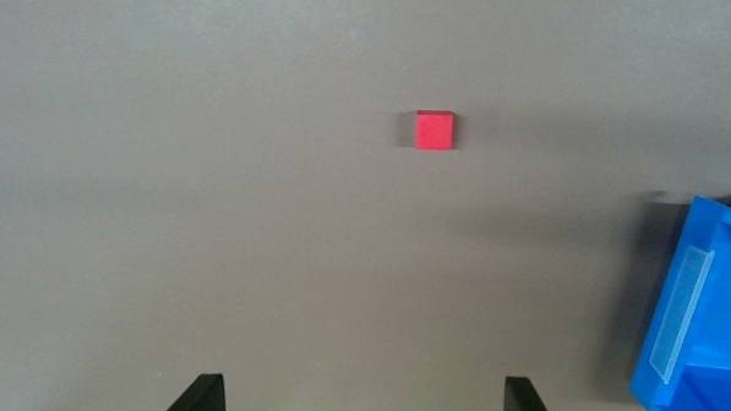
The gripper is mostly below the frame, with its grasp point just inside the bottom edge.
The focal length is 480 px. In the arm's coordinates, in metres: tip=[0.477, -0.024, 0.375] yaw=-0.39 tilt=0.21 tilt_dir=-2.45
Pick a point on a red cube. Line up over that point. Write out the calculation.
Red cube: pixel (434, 124)
Spot straight below the gripper: (418, 194)
Gap right in the image ≈ 0.017 m
Gap up in the image ≈ 0.076 m
Image right, in the arm's axes = (cos(yaw), sin(yaw)) = (cos(-0.39), sin(-0.39)) = (0.925, -0.380)
Image up, in the arm's axes = (-sin(yaw), cos(yaw)) = (0.380, 0.925)
Move = gap right × image right + gap up × image up = 0.017 × (0.925, -0.380) + 0.076 × (0.380, 0.925) = (0.045, 0.064) m
Target = tip + move = (0.477, -0.024) + (0.045, 0.064) = (0.522, 0.040) m
Length of the move = √(0.045² + 0.064²) = 0.078 m
Lined up before the move (within 0.02 m)? 0.078 ≥ 0.02, so no
